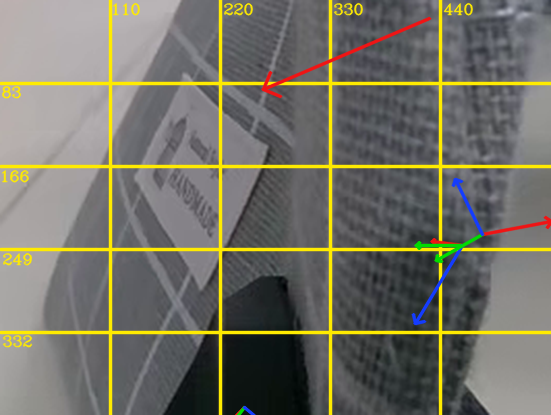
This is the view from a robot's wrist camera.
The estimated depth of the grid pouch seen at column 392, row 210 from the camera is 5.7 cm.
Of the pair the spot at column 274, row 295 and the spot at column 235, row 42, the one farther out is the spot at column 235, row 42.
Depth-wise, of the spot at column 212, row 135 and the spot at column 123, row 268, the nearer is the spot at column 212, row 135.
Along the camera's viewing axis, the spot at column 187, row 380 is 7.1 cm out.
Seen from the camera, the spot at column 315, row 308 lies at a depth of 6.6 cm.
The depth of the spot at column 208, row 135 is 13.9 cm.
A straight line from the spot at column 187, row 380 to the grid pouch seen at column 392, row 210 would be 2.6 cm long.
